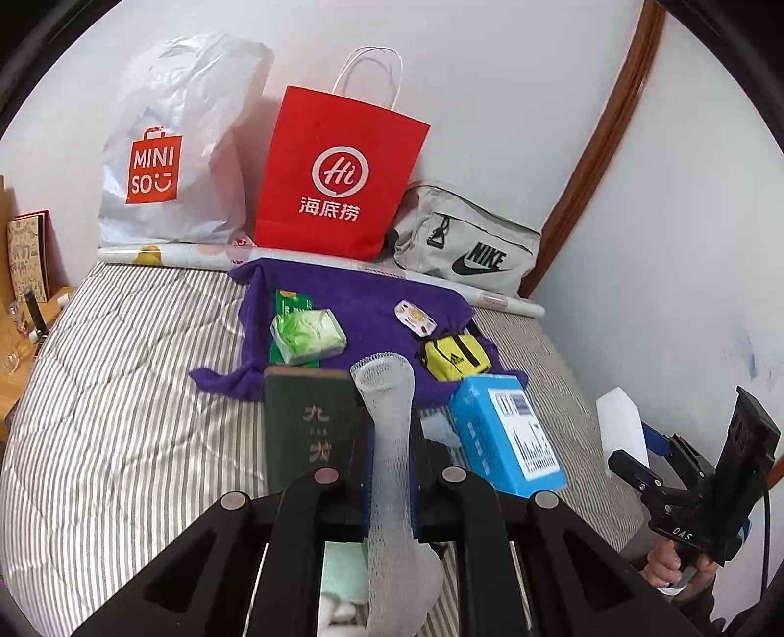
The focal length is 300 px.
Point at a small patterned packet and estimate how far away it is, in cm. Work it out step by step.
Location: (415, 317)
Edge pixels: (397, 304), (432, 332)
Apparent size = sqrt((432 - 397)**2 + (332 - 304)**2) = 45 px
Physical size ~ 6.7 cm
Depth = focal length * physical size / apparent size = 300 * 6.7 / 45 = 44.7 cm
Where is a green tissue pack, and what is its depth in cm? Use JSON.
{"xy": [308, 337], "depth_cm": 32.0}
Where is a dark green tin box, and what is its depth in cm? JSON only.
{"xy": [308, 431], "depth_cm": 21.0}
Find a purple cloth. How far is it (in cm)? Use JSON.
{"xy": [362, 304], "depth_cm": 44.3}
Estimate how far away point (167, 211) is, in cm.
29.8
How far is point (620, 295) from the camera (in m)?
0.56
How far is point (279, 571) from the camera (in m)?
0.04
